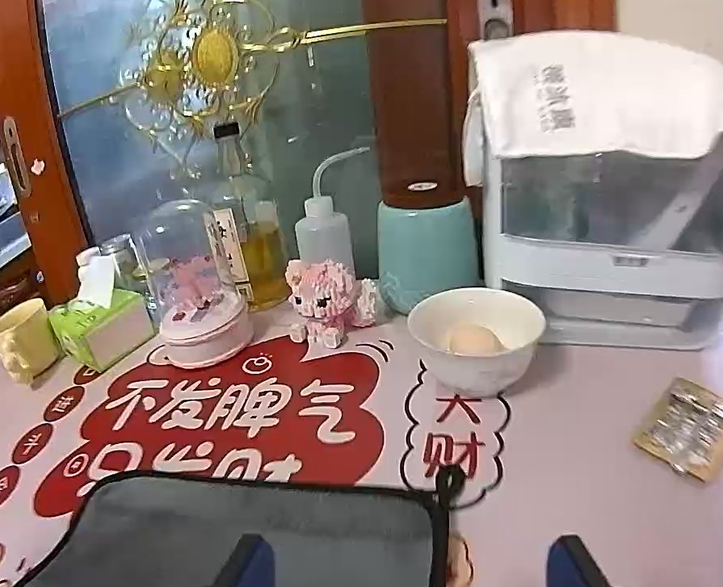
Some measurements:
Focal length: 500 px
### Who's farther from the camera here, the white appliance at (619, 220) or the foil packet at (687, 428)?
the white appliance

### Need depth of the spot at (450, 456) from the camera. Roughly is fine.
approx. 355 millimeters

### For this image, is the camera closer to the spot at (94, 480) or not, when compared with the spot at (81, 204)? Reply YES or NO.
YES

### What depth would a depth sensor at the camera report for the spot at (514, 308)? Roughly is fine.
approx. 435 millimeters

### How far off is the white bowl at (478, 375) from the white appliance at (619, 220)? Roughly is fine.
approx. 191 millimeters

